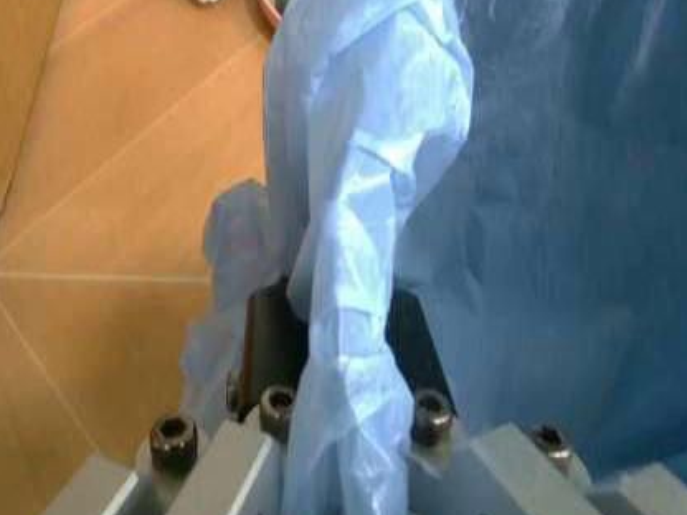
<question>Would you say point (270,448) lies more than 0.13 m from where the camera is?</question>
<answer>No.</answer>
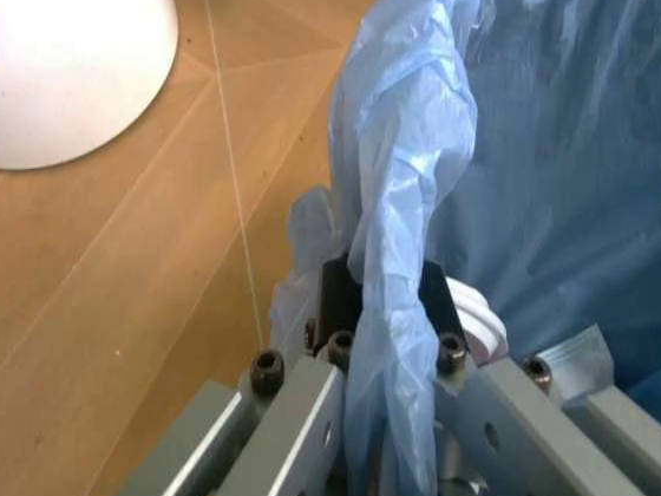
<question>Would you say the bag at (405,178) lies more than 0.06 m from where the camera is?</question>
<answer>Yes.</answer>
